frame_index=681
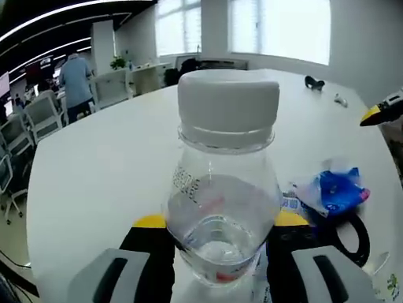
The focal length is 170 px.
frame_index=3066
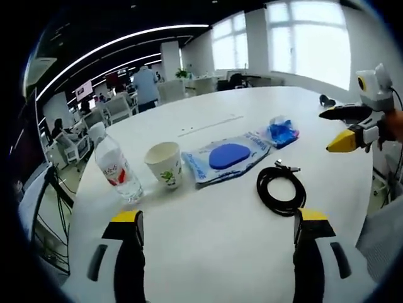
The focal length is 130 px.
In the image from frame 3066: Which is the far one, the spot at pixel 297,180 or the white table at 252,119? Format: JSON {"answer": "white table at 252,119"}
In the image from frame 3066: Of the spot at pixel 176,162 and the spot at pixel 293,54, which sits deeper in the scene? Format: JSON {"answer": "spot at pixel 293,54"}
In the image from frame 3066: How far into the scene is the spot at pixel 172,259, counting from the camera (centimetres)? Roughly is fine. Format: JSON {"answer_cm": 15}
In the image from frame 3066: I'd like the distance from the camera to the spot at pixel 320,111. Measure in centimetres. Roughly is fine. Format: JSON {"answer_cm": 61}
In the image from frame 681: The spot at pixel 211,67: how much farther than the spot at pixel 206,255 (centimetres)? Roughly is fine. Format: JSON {"answer_cm": 247}
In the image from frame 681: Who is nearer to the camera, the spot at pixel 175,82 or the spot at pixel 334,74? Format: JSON {"answer": "spot at pixel 334,74"}
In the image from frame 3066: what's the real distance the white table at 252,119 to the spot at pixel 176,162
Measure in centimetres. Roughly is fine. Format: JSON {"answer_cm": 38}
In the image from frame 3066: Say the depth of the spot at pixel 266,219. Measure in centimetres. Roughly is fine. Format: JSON {"answer_cm": 20}
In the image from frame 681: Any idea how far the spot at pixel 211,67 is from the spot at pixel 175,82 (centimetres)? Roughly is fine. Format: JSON {"answer_cm": 66}
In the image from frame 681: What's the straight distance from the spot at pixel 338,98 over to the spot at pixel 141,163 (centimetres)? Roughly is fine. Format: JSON {"answer_cm": 102}
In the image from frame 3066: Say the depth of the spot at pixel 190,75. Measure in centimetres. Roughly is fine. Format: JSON {"answer_cm": 294}
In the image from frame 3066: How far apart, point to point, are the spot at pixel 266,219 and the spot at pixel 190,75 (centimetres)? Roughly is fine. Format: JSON {"answer_cm": 356}
